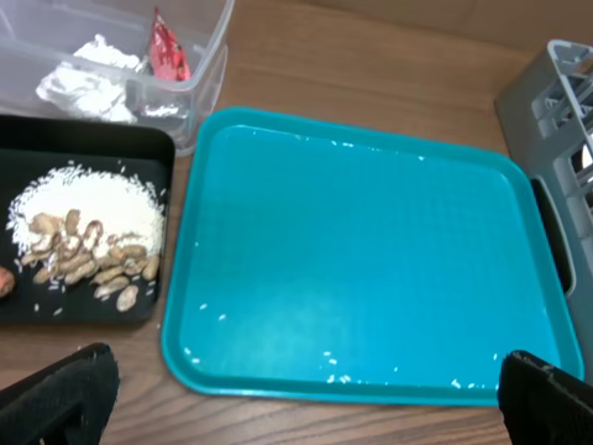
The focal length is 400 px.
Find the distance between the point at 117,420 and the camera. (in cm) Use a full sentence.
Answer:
Looking through the camera, the point at 117,420 is about 31.1 cm away.
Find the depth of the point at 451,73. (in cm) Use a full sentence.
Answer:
The camera sees the point at 451,73 at a depth of 59.6 cm.
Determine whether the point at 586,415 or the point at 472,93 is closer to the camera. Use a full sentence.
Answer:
From the camera's viewpoint, the closer of the point at 586,415 and the point at 472,93 is the point at 586,415.
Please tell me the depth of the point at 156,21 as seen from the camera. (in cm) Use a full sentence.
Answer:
The estimated depth of the point at 156,21 from the camera is 45.1 cm.
